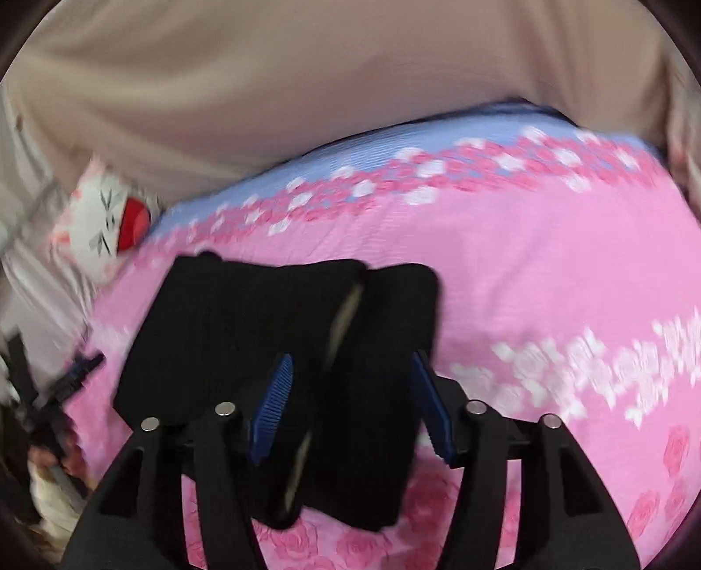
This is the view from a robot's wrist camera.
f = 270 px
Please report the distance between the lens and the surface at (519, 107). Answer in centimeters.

About 29.7 centimeters

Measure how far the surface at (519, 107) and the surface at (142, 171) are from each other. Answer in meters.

About 0.853 meters

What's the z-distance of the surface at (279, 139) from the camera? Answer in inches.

About 15.8 inches

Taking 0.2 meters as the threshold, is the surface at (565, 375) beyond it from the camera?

No

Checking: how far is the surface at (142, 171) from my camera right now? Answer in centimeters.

About 51.8 centimeters

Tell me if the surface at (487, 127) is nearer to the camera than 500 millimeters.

Yes

